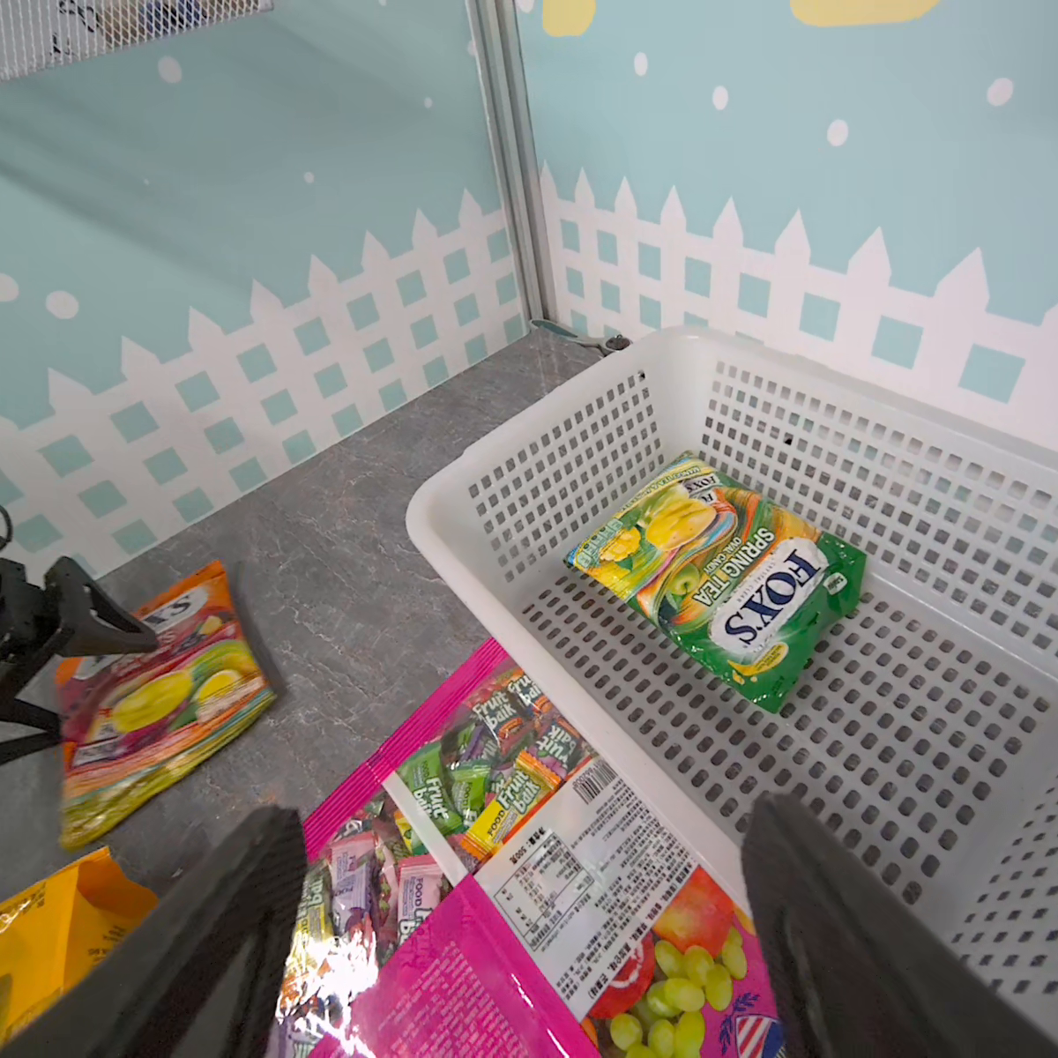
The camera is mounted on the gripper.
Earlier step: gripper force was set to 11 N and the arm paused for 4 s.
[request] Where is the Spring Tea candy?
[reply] The Spring Tea candy bag is inside the white perforated basket.
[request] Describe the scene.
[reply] A wrist-camera view shows a grey tabletop with colourful candy packaging and a white perforated plastic basket. Dark gripper fingers show at the bottom, and another black gripper is at the left. The blue-green walls behind are decorated with a white picket fence and white dots.
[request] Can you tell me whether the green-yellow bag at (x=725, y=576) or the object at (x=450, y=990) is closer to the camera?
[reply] the object at (x=450, y=990)
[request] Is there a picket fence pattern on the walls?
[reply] Yes, a white one.
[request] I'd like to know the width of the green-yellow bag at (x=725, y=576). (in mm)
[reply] 151 millimetres
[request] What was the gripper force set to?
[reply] 11 N
